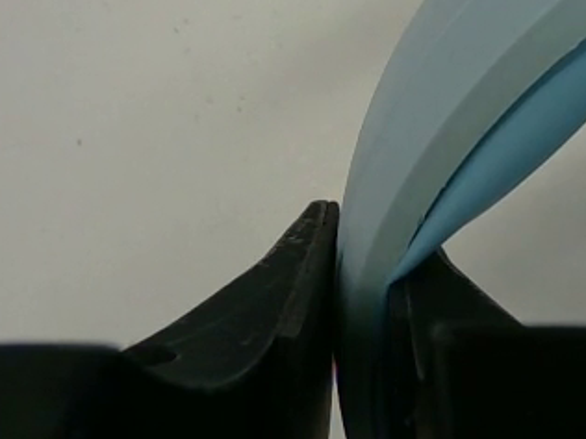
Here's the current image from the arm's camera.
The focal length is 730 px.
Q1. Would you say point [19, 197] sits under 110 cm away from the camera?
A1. Yes.

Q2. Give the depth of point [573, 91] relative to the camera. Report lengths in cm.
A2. Roughly 9.0 cm.

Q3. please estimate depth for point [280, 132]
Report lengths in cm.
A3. Roughly 38.2 cm.

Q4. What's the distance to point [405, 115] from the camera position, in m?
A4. Roughly 0.100 m.

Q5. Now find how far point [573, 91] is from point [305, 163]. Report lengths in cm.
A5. Roughly 29.0 cm.

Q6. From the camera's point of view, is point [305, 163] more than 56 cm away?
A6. No.

